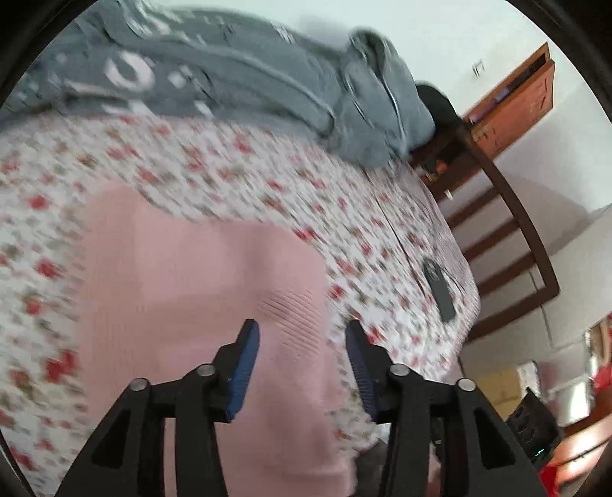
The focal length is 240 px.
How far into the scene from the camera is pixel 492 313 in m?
0.53

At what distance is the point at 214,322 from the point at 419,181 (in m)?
0.77

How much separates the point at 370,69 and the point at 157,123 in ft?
1.65

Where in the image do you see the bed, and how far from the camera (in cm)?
(230, 184), 30.8 cm

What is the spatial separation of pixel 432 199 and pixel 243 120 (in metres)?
0.61

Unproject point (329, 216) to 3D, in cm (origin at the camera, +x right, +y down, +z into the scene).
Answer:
(4.5, -8.1, 38.5)

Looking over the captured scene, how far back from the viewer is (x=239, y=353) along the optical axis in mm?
87

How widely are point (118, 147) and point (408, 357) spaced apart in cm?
55.6

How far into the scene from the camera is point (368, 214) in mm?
460

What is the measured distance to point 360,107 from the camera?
1.457 feet

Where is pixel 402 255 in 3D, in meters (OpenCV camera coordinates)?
(0.199, -0.020, 0.440)

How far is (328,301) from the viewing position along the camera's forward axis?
0.895 ft

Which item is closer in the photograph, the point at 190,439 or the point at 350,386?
the point at 190,439

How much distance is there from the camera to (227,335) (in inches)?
7.17

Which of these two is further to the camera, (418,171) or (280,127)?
(418,171)

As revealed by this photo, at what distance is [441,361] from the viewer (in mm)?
399

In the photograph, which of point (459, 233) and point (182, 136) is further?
point (459, 233)

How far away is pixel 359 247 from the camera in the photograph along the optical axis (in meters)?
0.38
